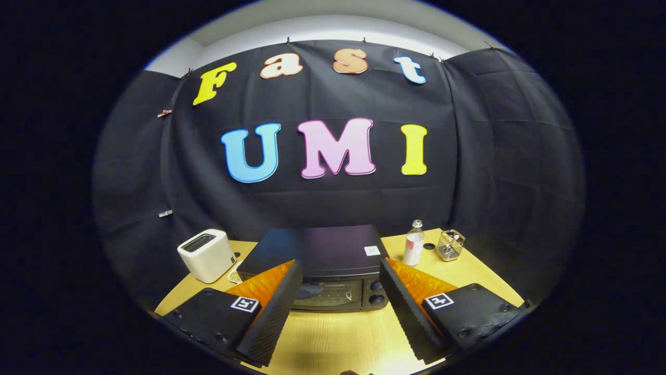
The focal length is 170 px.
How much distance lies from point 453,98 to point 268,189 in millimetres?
1362

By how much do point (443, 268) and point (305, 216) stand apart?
0.68 meters

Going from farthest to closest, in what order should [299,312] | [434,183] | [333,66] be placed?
[434,183], [333,66], [299,312]

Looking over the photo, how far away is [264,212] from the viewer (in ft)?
2.69

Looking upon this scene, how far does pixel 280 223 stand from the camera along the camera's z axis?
841 millimetres

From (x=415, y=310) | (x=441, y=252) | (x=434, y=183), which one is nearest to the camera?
(x=415, y=310)

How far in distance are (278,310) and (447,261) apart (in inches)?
24.83

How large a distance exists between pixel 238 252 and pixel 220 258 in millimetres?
188

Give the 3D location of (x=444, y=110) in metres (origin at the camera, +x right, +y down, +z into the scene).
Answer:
(0.694, -0.630, 0.820)

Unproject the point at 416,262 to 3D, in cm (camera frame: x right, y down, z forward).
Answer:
(27.3, 27.2, 50.3)

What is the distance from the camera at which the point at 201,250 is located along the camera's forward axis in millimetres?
388

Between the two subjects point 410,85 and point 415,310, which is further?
point 410,85

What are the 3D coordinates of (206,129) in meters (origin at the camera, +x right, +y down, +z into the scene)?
(-0.739, -0.417, 0.680)

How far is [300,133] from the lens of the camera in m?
0.76

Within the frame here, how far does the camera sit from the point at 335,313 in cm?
32.9

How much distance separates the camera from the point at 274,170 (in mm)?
788

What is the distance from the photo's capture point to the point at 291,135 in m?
0.76

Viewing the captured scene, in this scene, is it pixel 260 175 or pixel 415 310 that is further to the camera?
pixel 260 175

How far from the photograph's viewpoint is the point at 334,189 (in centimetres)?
83.8

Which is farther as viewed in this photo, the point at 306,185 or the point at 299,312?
the point at 306,185

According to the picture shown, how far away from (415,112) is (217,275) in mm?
1297

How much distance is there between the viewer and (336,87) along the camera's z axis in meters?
0.73

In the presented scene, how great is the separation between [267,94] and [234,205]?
2.303 feet
